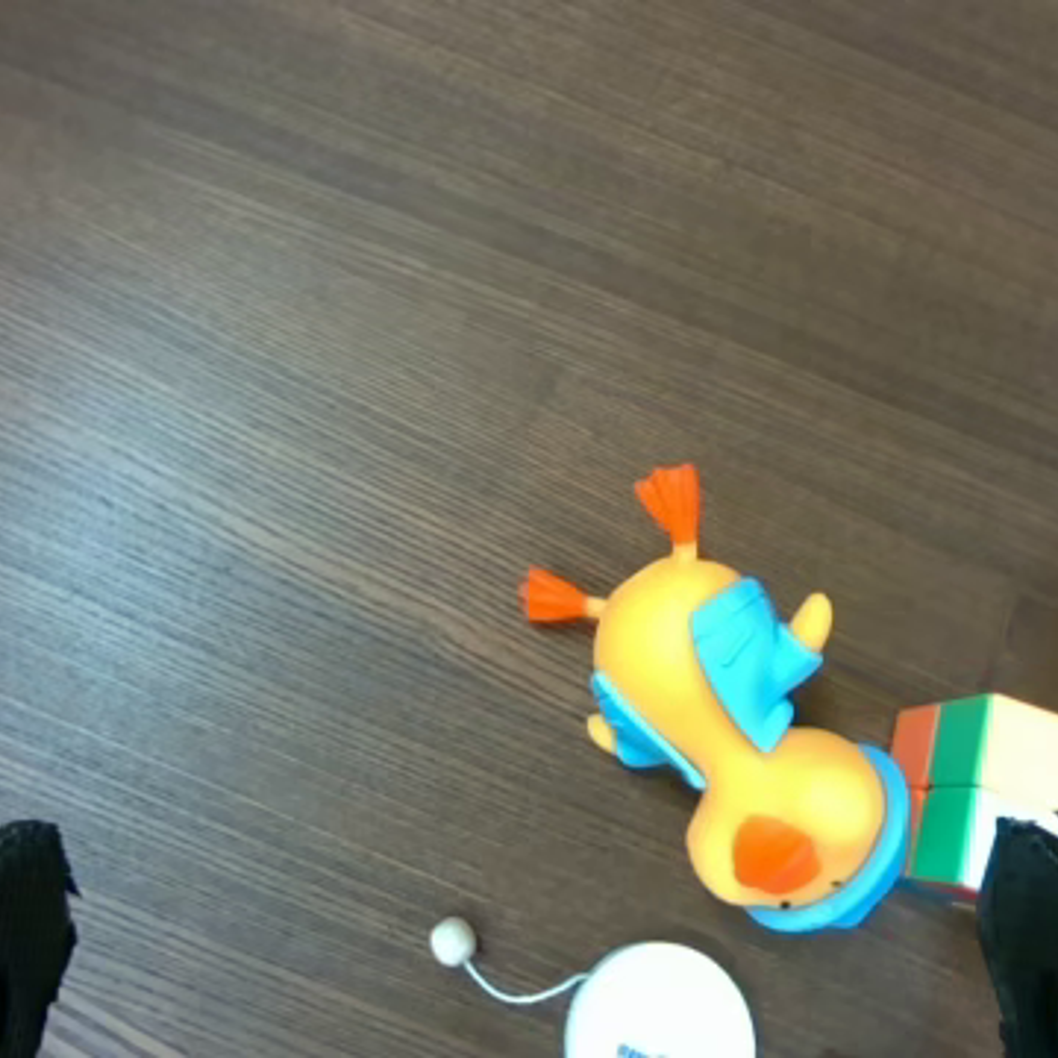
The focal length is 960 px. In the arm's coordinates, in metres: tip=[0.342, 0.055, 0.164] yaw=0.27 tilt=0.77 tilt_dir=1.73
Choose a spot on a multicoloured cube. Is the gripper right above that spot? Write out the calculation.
Multicoloured cube: pixel (1003, 762)
Where the gripper would land: (452, 847)
Error right in the image ≈ 0.135 m
Error up in the image ≈ 0.022 m
Image right, in the arm's axes = (cos(yaw), sin(yaw)) = (cos(0.27), sin(0.27)) = (0.964, 0.267)
Image up, in the arm's axes = (-sin(yaw), cos(yaw)) = (-0.267, 0.964)
Move = error right × image right + error up × image up = 0.135 × (0.964, 0.267) + 0.022 × (-0.267, 0.964) = (0.124, 0.057) m
Target = tip + move = (0.342, 0.055) + (0.124, 0.057) = (0.466, 0.112) m
Distance to move = √(0.124² + 0.057²) = 0.136 m
Lined up (within 0.02 m)? 0.136 ≥ 0.02, so no
